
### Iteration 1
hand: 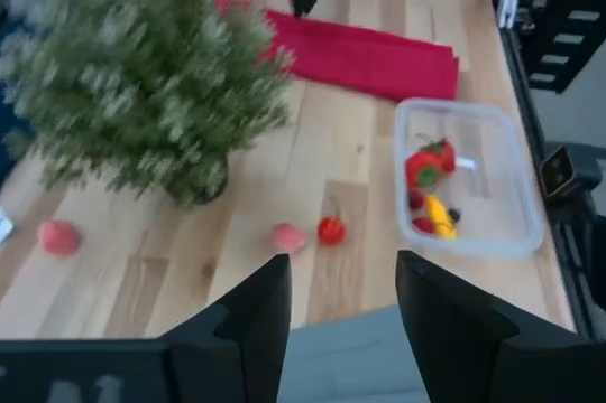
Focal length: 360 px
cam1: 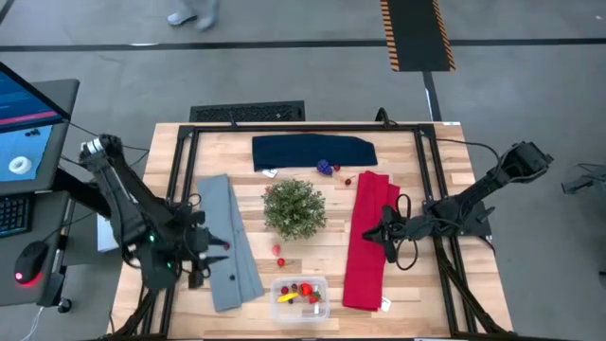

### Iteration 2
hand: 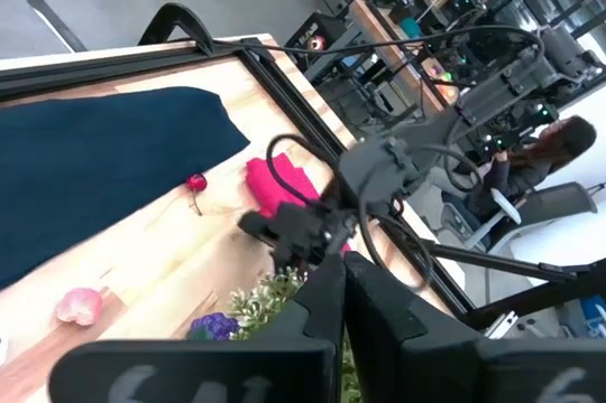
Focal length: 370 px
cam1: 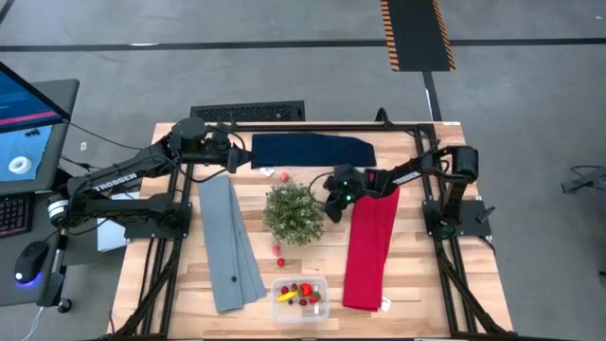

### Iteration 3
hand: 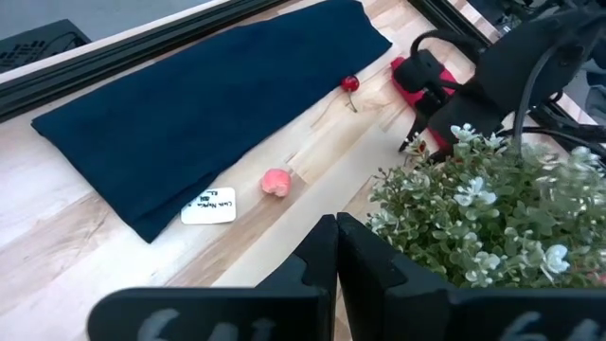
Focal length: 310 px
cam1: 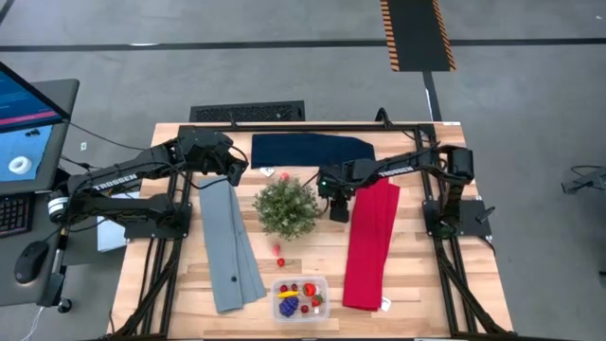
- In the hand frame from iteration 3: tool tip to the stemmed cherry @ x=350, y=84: 35 cm.
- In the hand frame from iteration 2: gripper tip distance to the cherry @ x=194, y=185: 37 cm.
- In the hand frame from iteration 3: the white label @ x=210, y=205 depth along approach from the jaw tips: 17 cm.
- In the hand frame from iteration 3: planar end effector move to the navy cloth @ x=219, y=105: Left: 11 cm; up: 1 cm.
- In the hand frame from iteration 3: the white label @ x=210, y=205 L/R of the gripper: Left.
